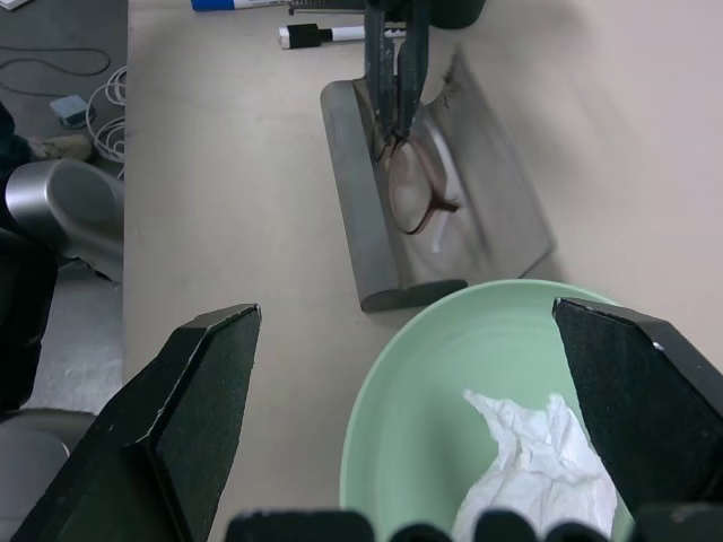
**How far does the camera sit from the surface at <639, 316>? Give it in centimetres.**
Estimated at 8.0 cm.

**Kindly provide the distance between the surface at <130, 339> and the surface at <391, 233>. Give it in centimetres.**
The distance is about 13.8 cm.

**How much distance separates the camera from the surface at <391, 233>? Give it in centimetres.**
23.7 cm from the camera.

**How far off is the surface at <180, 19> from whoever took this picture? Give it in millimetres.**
That's 308 mm.

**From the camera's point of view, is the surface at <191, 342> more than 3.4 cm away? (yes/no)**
yes

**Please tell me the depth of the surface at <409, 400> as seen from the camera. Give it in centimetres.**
Depth: 20.0 cm.

